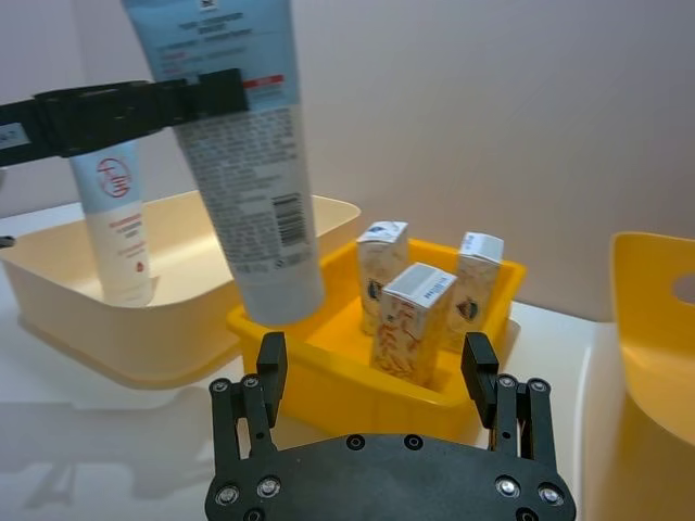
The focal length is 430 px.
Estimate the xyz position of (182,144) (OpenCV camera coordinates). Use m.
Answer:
(-0.077, -0.053, 0.196)

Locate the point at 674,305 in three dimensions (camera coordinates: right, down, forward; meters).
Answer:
(0.299, 0.041, 0.388)

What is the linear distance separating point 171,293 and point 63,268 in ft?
0.379

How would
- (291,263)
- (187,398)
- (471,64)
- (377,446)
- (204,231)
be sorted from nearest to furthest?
(377,446) < (291,263) < (187,398) < (471,64) < (204,231)

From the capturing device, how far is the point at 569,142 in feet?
1.400

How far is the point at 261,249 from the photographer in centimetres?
21.2

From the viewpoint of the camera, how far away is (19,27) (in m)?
0.647

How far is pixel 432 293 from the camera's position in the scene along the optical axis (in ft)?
0.954

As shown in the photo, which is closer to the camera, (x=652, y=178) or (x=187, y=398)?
(x=187, y=398)

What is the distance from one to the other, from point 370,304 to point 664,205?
296mm

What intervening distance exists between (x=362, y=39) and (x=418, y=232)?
24.0 centimetres

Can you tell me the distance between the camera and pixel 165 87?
0.175 meters

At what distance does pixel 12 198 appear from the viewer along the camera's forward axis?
719mm

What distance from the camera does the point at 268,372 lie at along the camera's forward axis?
0.155m

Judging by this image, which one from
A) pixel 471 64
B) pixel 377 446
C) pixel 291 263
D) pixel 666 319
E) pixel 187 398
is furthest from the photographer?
pixel 471 64

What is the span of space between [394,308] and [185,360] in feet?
0.579

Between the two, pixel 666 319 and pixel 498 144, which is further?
pixel 498 144

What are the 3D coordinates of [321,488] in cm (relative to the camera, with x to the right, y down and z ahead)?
(-0.7, 5.8, 10.8)

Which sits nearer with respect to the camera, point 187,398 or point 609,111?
point 187,398

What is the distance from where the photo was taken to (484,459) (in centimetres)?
11.3

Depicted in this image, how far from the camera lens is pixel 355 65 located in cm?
51.3

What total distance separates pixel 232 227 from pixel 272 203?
0.023 metres

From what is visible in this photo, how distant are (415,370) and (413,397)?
0.194 ft
